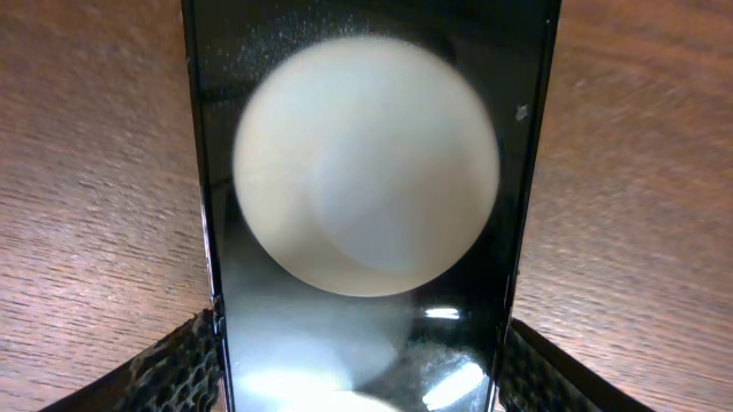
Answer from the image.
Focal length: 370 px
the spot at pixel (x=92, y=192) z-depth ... 4.0 in
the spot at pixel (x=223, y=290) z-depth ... 3.9 in
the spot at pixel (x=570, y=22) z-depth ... 3.3 in
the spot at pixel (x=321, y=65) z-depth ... 3.2 in
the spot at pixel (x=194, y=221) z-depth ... 4.1 in
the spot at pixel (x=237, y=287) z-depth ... 3.8 in
